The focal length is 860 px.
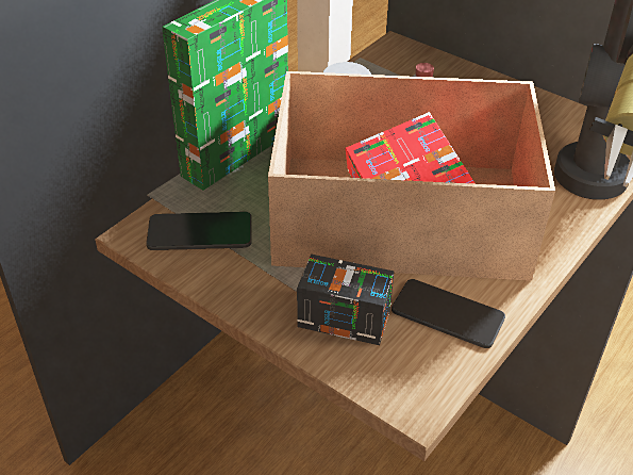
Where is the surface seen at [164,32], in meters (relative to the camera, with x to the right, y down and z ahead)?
(-0.219, -0.294, 1.230)

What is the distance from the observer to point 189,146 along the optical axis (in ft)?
4.415

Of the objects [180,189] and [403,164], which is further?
[180,189]

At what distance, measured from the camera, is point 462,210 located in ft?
3.834

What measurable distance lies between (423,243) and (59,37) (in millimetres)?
748

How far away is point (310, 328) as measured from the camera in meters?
1.175

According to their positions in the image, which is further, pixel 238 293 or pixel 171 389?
pixel 171 389

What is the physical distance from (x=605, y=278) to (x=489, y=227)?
2.279 feet

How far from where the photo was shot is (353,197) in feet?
3.826

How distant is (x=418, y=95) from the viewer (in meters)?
1.347

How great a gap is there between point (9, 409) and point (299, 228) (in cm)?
133.4

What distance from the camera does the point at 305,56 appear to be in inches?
114.93

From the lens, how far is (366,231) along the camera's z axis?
1208 mm

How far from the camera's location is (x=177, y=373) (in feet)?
7.522

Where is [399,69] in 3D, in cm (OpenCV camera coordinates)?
(16.0, -32.4, 166.2)

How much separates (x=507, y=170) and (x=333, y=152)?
0.955ft

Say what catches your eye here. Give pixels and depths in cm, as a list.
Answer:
- phone (199, 230): 130.9 cm
- box (227, 79): 130.6 cm

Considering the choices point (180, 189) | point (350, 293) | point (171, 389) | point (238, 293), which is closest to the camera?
point (350, 293)
